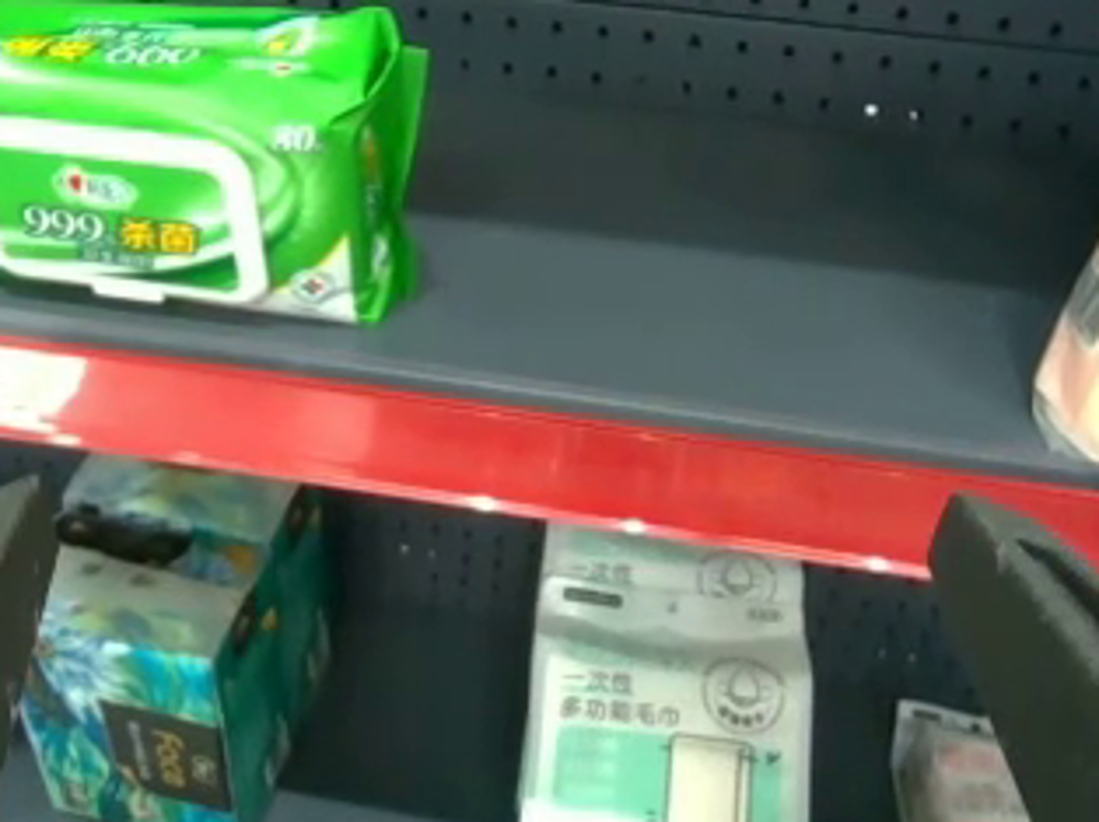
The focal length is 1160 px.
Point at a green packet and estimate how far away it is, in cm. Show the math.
Pixel: (162, 145)
Edge pixels: (123, 294), (135, 4)
Apparent size = √((135 - 123)² + (294 - 4)²) = 290 px
Physical size ≈ 10.1 cm
Distance from the camera = focal length × physical size / apparent size = 1160 × 10.1 / 290 = 40.4 cm
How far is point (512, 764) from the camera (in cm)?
75.0
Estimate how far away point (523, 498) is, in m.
0.411
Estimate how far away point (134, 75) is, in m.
0.377
